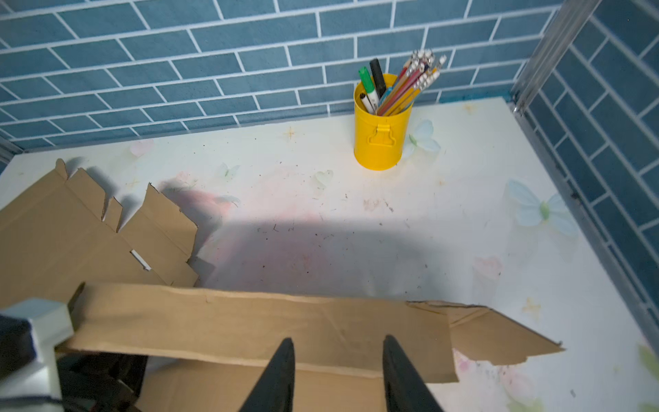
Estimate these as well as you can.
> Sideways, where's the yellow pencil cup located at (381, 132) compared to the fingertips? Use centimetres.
right: 7.5
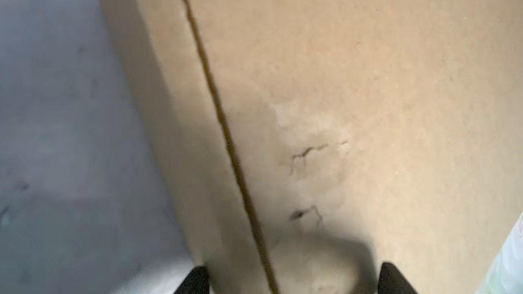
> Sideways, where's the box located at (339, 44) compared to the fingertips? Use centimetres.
right: 1.6
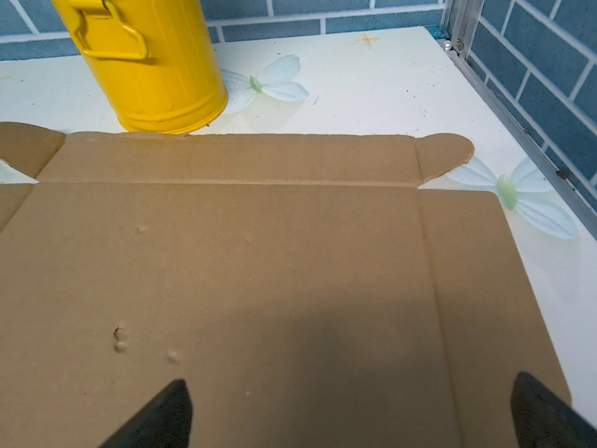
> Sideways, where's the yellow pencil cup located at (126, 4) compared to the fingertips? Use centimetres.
left: 13.0
